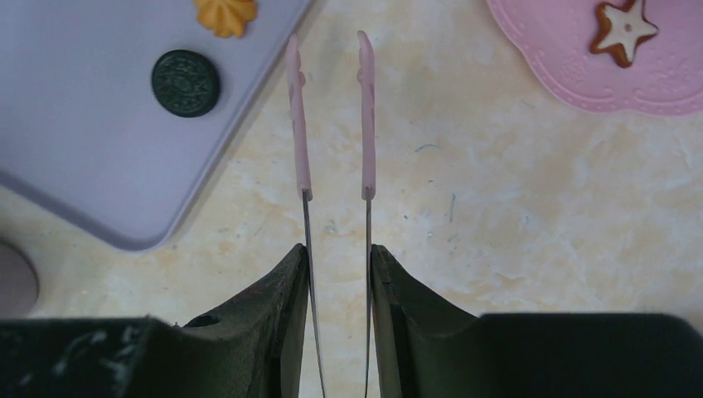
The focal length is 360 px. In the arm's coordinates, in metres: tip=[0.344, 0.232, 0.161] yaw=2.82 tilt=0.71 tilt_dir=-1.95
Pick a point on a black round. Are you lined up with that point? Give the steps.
Black round: at (184, 74)
Where the gripper would land if lowered vertically: (335, 198)
Error right in the image: about -0.107 m
Error up in the image: about 0.090 m
Image right, in the arm's axes = (cos(yaw), sin(yaw)) = (cos(2.82), sin(2.82)) = (-0.949, 0.316)
Image up, in the arm's axes = (-sin(yaw), cos(yaw)) = (-0.316, -0.949)
Move = error right * image right + error up * image up = -0.107 * (-0.949, 0.316) + 0.090 * (-0.316, -0.949) = (0.073, -0.119) m
New position = tip + move = (0.344, 0.232) + (0.073, -0.119) = (0.417, 0.113) m
Distance to move = sqrt(0.073^2 + (-0.119)^2) = 0.140 m
Lined up (within 0.02 m)? 0.140 >= 0.02, so no
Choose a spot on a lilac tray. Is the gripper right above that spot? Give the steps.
Lilac tray: at (106, 159)
Where the gripper would land if lowered vertically: (335, 198)
Error right in the image: about -0.176 m
Error up in the image: about 0.030 m
Image right, in the arm's axes = (cos(yaw), sin(yaw)) = (cos(2.82), sin(2.82)) = (-0.949, 0.316)
Image up, in the arm's axes = (-sin(yaw), cos(yaw)) = (-0.316, -0.949)
Move = error right * image right + error up * image up = -0.176 * (-0.949, 0.316) + 0.030 * (-0.316, -0.949) = (0.158, -0.084) m
New position = tip + move = (0.344, 0.232) + (0.158, -0.084) = (0.502, 0.148) m
Distance to move = sqrt(0.158^2 + (-0.084)^2) = 0.179 m
Lined up (within 0.02 m)? 0.179 >= 0.02, so no
